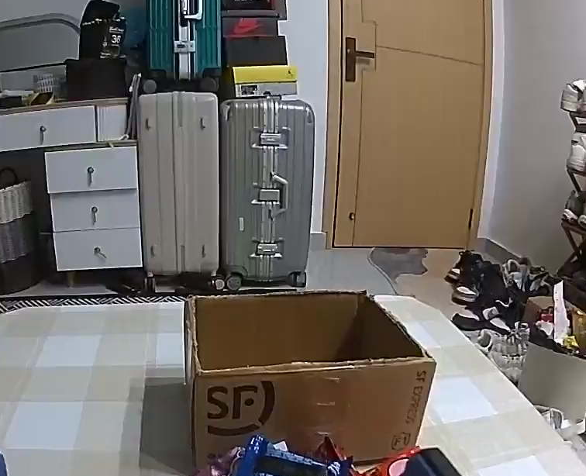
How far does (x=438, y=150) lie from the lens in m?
2.91

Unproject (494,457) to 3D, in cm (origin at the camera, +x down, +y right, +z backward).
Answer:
(22.2, 22.8, -44.0)

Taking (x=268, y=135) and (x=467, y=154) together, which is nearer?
(x=268, y=135)

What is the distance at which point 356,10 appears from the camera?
2.55 meters

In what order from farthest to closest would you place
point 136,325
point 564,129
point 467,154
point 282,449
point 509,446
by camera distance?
point 467,154
point 564,129
point 136,325
point 509,446
point 282,449

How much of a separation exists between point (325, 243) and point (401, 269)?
0.51m

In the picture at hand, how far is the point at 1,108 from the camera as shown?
6.056ft

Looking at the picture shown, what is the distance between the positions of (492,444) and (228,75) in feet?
6.25

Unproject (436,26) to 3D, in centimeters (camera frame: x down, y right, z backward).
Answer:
(-134.2, 93.9, -269.5)

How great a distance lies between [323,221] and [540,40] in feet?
6.04

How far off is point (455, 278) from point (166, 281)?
148.0 cm

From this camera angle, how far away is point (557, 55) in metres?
2.34

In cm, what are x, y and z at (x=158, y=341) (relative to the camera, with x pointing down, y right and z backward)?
(14.2, -18.5, -62.5)

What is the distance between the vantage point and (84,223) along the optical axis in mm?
2004

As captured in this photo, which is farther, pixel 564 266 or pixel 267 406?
pixel 564 266

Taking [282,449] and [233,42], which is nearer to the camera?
[282,449]

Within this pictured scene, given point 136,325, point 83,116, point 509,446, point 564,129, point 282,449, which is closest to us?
point 282,449

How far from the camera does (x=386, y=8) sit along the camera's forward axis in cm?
258.7

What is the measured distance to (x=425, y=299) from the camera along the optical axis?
2193 millimetres

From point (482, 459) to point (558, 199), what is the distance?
243.6 centimetres

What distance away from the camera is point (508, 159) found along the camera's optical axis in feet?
9.47

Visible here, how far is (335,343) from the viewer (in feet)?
1.83

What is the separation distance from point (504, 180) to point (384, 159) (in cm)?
86.6
